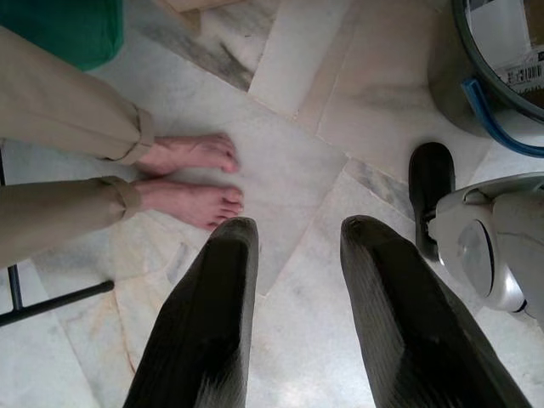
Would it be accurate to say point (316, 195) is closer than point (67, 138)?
No

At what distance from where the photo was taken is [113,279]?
2.536 ft

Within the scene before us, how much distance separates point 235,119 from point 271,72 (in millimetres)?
112

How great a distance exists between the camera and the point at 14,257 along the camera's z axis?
399 mm

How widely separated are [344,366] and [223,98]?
0.573m

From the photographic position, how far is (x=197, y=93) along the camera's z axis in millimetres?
693

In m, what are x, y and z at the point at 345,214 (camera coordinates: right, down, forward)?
(0.132, 0.029, 0.638)

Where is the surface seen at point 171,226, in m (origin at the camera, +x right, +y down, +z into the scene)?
(-0.218, 0.058, 0.727)

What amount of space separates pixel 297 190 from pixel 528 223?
468 millimetres

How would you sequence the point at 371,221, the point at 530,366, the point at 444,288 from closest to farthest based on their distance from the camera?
the point at 444,288 → the point at 371,221 → the point at 530,366

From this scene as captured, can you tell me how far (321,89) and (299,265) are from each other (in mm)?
332

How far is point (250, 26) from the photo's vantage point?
0.648 m

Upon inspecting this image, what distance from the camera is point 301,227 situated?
661 millimetres

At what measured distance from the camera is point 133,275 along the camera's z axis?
756mm

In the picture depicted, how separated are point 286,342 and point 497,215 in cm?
54.3

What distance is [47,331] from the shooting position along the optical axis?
84.2 centimetres

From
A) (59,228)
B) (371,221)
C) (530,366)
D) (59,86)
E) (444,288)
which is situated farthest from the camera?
(530,366)

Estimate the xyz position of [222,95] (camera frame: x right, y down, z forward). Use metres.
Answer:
(-0.102, -0.204, 0.679)

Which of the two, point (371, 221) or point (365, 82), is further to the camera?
point (365, 82)

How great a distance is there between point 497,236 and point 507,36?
30.8 centimetres

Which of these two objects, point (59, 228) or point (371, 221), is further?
point (59, 228)

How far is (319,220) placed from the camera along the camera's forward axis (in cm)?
65.1

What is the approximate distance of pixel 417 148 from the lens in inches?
22.93
